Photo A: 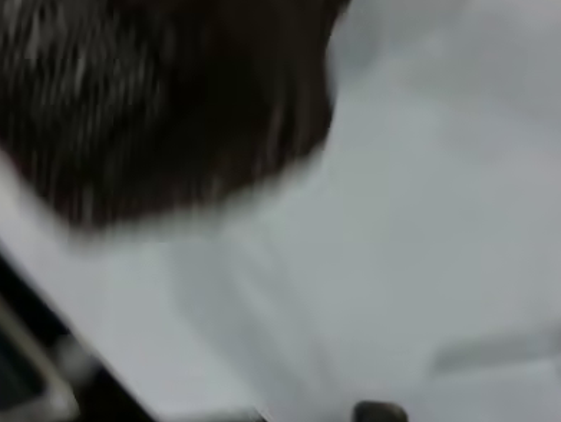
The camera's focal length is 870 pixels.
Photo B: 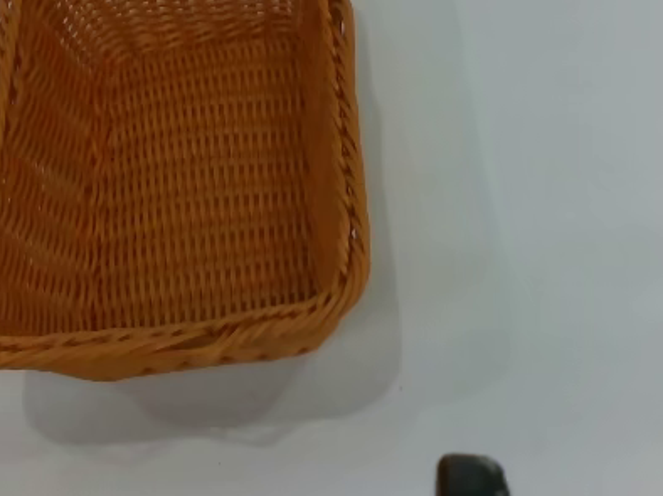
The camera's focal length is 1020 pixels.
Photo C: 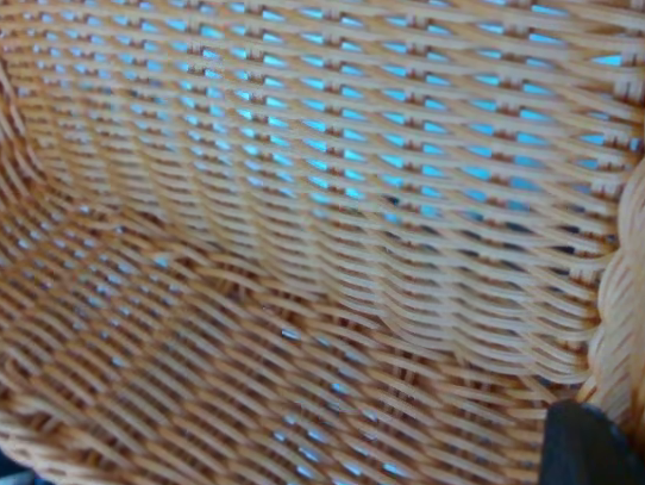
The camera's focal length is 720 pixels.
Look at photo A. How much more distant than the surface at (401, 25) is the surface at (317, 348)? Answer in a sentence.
Behind the surface at (401, 25), at a greater camera distance, sits the surface at (317, 348), by 211mm.
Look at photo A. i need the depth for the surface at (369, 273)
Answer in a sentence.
Along the camera's viewing axis, the surface at (369, 273) is 464mm out.
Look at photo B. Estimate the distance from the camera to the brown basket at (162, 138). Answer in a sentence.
The distance from the camera to the brown basket at (162, 138) is 604mm.
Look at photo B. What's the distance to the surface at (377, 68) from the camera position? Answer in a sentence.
The estimated depth of the surface at (377, 68) from the camera is 613mm.
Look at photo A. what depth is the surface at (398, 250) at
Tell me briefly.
The surface at (398, 250) sits 434mm from the camera.
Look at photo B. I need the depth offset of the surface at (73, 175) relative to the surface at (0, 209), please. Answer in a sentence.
The depth of the surface at (73, 175) exceeds that of the surface at (0, 209) by 77mm.
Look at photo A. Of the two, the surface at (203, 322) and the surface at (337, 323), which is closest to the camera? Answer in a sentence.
Weighing the surface at (203, 322) against the surface at (337, 323) for camera distance, the nearer is the surface at (337, 323).
